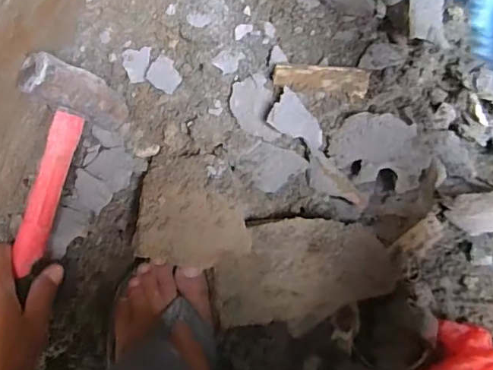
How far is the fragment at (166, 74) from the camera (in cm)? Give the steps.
Edge pixels: (151, 62), (177, 88)
True size ~ 3.8 cm
Size in the image = sqrt((177 - 151)**2 + (88 - 62)**2) = 37 px
Focal length ~ 490 px
Depth = focal length * true size / size in the image = 490 * 3.8 / 37 = 50.3 cm
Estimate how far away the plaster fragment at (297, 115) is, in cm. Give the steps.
Edge pixels: (269, 110), (323, 145)
True size ~ 6.4 cm
Size in the image = sqrt((323 - 269)**2 + (145 - 110)**2) = 64 px
Depth = focal length * true size / size in the image = 490 * 6.4 / 64 = 49.0 cm
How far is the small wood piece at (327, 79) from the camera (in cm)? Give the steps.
Edge pixels: (271, 75), (369, 83)
True size ~ 10.0 cm
Size in the image = sqrt((369 - 271)**2 + (83 - 75)**2) = 98 px
Depth = focal length * true size / size in the image = 490 * 10.0 / 98 = 50.0 cm
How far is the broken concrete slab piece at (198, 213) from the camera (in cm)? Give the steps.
Edge pixels: (133, 237), (251, 237)
True size ~ 11.6 cm
Size in the image = 251 - 133 = 118 px
Depth = focal length * true size / size in the image = 490 * 11.6 / 118 = 48.2 cm
